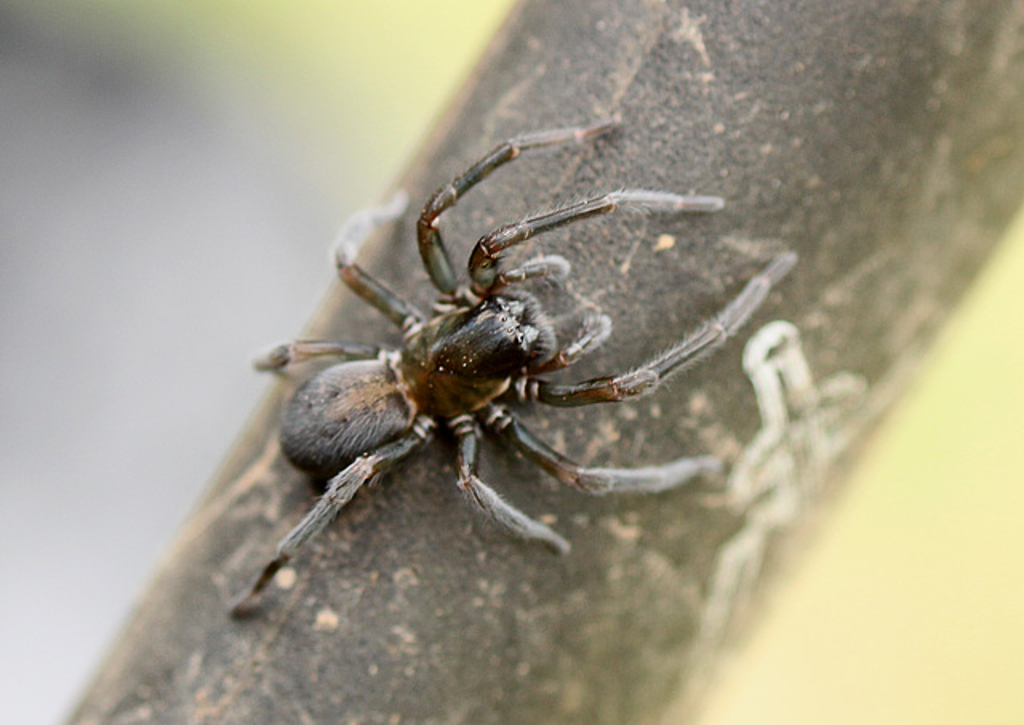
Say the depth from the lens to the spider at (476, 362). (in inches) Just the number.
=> 2.7
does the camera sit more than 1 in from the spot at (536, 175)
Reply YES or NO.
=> YES
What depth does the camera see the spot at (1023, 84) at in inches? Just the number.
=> 2.2
